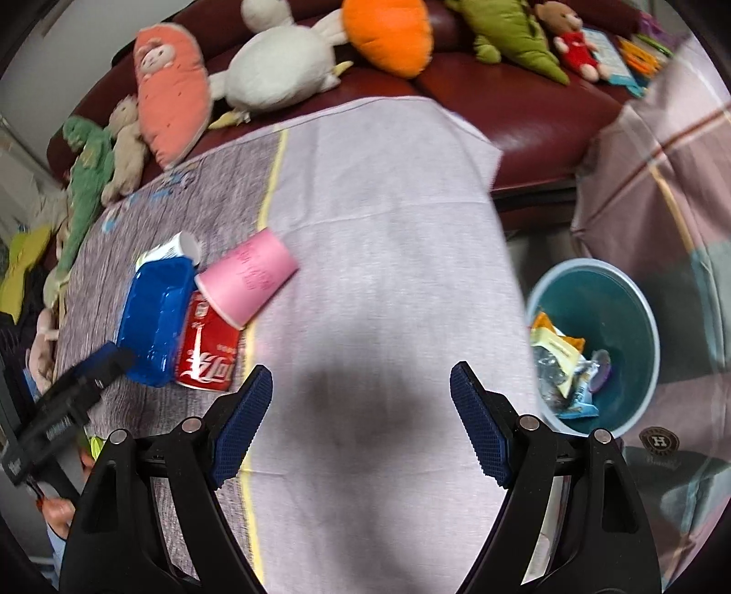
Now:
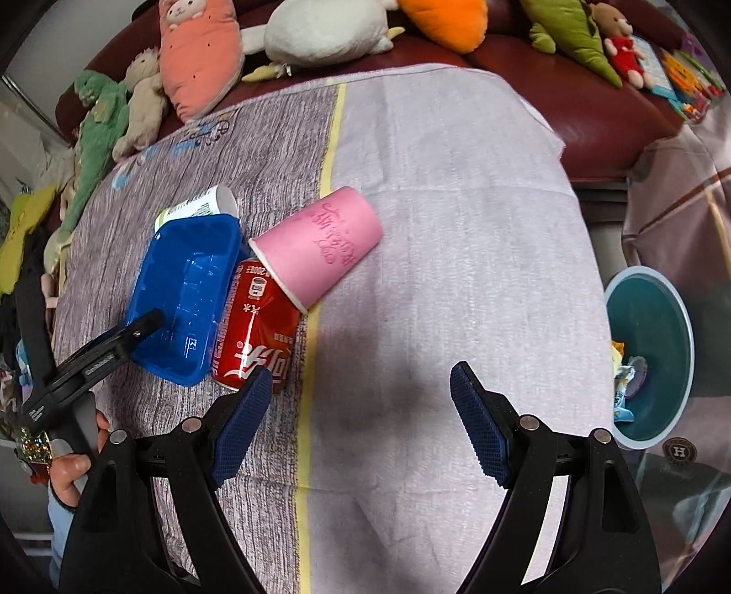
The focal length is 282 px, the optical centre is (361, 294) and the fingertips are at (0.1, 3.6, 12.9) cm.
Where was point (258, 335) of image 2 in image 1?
[203, 345]
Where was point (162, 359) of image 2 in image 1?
[144, 371]
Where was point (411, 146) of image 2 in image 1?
[332, 182]
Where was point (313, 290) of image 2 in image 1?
[243, 310]
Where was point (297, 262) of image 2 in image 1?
[227, 290]
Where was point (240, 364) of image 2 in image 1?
[190, 366]
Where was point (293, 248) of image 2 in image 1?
[223, 280]
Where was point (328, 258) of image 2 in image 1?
[249, 285]
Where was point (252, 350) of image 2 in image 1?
[199, 356]
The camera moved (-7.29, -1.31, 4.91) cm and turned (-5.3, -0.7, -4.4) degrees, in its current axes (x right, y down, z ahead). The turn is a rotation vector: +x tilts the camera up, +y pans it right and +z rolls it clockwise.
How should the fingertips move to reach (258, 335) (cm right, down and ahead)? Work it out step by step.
In image 1: (203, 345)
Lens distortion: too large to triangulate
Depth ≈ 17.6 cm
Right of the camera ≈ -6.8 cm
Down from the camera ≈ 2.7 cm
Offset = (right, down, depth) - fingertips = (-6.8, 2.7, 17.6) - (0.1, 3.6, 12.9) = (-6.9, -0.9, 4.7) cm
If I closed now, would that point be between the fingertips? no
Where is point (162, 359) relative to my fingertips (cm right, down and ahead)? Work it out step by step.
In image 1: (144, 371)
Lens distortion: too large to triangulate
Depth ≈ 21.0 cm
Right of the camera ≈ -18.5 cm
Down from the camera ≈ 6.1 cm
Offset = (right, down, depth) - fingertips = (-18.5, 6.1, 21.0) - (0.1, 3.6, 12.9) = (-18.6, 2.5, 8.1) cm
If I closed now, would that point be between the fingertips? no
